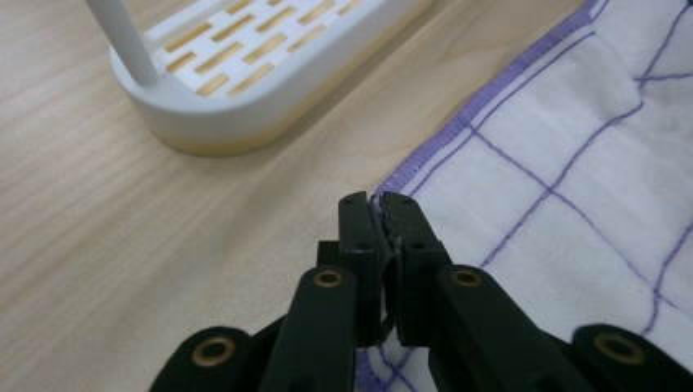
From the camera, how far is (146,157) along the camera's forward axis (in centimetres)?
12.7

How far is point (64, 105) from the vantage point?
135 mm

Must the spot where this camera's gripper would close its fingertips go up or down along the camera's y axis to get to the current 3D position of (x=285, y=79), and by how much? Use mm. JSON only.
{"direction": "up", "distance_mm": 45}

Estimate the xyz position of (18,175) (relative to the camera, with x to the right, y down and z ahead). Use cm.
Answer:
(-11.2, -0.7, 12.0)

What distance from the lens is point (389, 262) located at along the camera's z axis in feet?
0.278

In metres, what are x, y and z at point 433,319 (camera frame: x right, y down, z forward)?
(0.019, 0.027, 0.077)

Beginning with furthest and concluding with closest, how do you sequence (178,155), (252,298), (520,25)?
1. (520,25)
2. (178,155)
3. (252,298)

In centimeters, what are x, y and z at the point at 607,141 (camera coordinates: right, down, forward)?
(10.7, -2.2, 14.4)

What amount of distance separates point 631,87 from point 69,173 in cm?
23.3

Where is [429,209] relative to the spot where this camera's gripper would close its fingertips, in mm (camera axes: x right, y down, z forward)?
(19, -1, 12)

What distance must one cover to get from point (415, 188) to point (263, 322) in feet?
0.223

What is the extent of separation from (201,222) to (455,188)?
89 mm

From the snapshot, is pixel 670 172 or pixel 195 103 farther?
pixel 670 172

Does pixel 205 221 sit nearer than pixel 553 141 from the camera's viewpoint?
Yes

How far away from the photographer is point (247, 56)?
0.137 meters

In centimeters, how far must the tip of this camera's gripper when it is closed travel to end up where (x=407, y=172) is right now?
2.7

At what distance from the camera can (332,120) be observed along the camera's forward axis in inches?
5.51

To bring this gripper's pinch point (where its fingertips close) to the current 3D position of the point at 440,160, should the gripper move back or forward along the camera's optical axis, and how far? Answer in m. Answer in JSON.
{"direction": "forward", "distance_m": 0.022}

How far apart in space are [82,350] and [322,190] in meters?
0.084

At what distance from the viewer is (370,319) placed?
80 millimetres

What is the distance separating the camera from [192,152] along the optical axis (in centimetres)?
12.8

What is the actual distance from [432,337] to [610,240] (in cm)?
8.7

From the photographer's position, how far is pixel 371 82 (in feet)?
0.494

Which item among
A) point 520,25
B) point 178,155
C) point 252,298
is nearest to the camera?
point 252,298

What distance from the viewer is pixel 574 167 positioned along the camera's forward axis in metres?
0.136

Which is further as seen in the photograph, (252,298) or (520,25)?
(520,25)

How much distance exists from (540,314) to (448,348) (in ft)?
0.188
